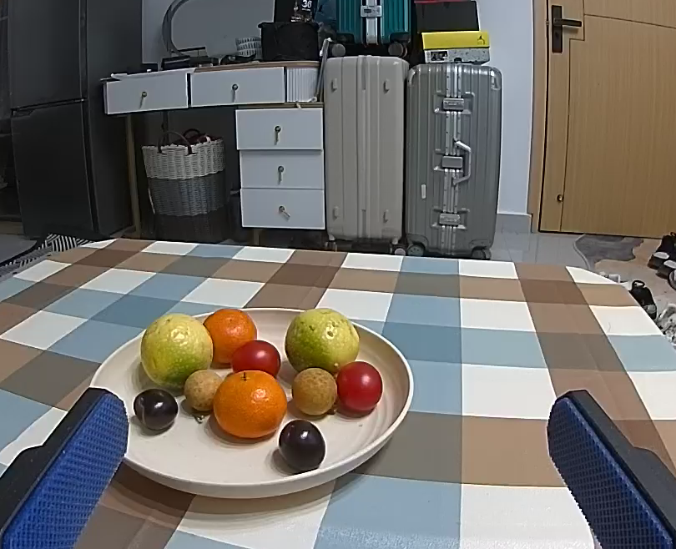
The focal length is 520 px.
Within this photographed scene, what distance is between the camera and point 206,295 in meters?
0.491

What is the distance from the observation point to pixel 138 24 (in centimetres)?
223.3

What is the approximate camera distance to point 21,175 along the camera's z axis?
6.997 feet

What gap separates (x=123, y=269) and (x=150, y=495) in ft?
1.212

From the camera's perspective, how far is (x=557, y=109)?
2066mm

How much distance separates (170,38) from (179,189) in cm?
87.9

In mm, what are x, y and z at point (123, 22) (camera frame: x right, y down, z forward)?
(-1037, -1203, 2095)

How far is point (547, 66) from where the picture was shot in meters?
2.008

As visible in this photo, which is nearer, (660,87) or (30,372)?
(30,372)

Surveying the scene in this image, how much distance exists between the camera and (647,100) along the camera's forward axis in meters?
1.950

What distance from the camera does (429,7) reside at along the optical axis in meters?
1.729

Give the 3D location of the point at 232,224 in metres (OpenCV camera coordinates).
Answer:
(-0.453, -0.215, 2.166)

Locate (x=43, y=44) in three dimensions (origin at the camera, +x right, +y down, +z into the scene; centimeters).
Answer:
(-134.1, -102.9, 187.9)

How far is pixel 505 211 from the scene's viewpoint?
2282 mm

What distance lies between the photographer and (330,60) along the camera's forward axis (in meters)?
1.744

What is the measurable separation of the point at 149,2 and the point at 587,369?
264.9cm

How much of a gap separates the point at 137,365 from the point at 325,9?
1.876 m

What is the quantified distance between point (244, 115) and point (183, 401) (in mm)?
1726

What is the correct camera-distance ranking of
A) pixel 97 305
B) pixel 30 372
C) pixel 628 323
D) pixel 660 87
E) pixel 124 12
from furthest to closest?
1. pixel 124 12
2. pixel 660 87
3. pixel 97 305
4. pixel 628 323
5. pixel 30 372

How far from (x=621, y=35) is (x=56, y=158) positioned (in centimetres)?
264.1

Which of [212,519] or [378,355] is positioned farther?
[378,355]

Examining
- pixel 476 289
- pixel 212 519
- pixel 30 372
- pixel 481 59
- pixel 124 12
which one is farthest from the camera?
pixel 124 12

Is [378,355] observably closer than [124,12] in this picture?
Yes
